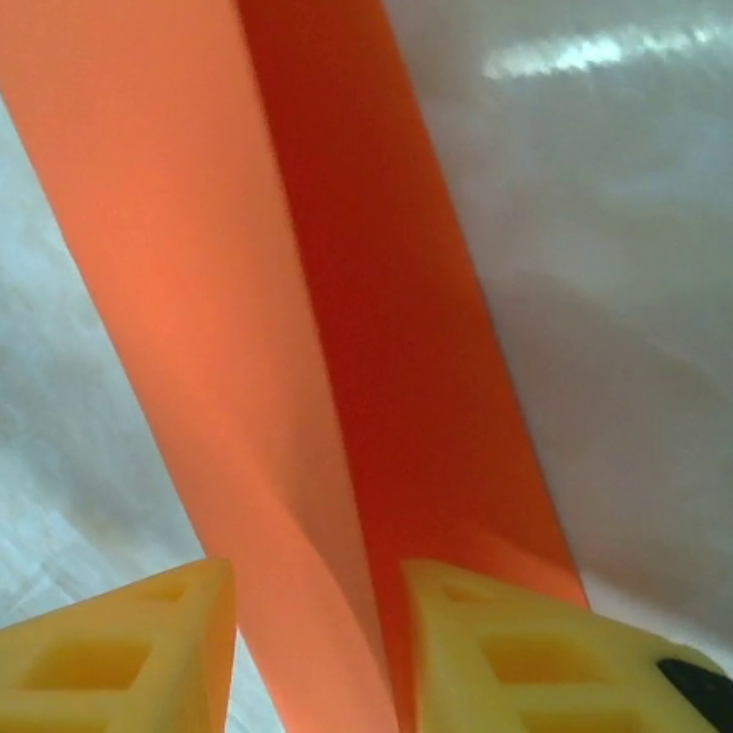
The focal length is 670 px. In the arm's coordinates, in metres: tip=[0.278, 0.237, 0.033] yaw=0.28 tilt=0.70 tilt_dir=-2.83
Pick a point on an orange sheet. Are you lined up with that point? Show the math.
Orange sheet: at (205, 86)
Spot straight below the gripper: (414, 498)
Offset right in the picture: about -0.034 m
Offset up in the picture: about 0.064 m
Picture right, in the arm's axes = (cos(yaw), sin(yaw)) = (cos(0.28), sin(0.28)) = (0.961, 0.276)
Picture up, in the arm's axes = (-sin(yaw), cos(yaw)) = (-0.276, 0.961)
Move = offset right * picture right + offset up * picture up = -0.034 * (0.961, 0.276) + 0.064 * (-0.276, 0.961) = (-0.050, 0.052) m
Target = tip + move = (0.278, 0.237) + (-0.050, 0.052) = (0.228, 0.289) m
Length of the move = sqrt((-0.050)^2 + 0.052^2) = 0.072 m
Lined up (within 0.02 m)? 0.072 >= 0.02, so no
